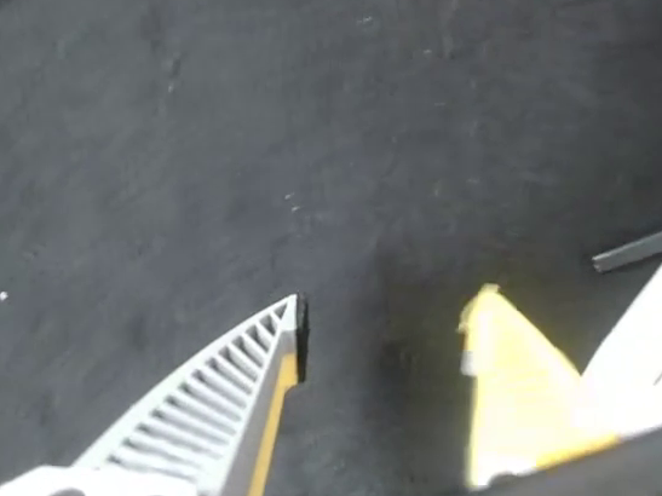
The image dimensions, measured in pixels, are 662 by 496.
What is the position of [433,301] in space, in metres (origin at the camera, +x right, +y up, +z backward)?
(0.028, -0.014, -0.148)

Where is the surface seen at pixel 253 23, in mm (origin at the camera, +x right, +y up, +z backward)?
(-24, 68, -165)

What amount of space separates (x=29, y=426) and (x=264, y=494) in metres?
0.075

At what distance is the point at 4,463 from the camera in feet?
0.550

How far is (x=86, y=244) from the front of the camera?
0.169m

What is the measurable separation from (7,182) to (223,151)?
0.240ft

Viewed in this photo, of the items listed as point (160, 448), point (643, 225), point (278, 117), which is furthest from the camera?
point (278, 117)

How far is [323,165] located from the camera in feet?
0.515

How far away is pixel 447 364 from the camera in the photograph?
146mm

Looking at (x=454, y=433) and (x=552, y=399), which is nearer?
(x=552, y=399)

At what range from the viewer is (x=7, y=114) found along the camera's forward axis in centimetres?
17.9

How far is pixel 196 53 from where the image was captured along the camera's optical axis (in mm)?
168

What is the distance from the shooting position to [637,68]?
14.4 centimetres

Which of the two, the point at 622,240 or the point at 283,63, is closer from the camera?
the point at 622,240

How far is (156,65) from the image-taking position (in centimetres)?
17.0

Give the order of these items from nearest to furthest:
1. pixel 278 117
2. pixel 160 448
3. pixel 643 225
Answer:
pixel 160 448, pixel 643 225, pixel 278 117

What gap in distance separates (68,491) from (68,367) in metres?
0.102

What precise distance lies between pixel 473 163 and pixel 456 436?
0.072 m

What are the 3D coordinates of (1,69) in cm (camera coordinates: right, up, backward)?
(-10.9, 5.9, -18.1)

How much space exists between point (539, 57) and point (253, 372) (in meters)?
0.112

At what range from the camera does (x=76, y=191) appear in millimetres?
171
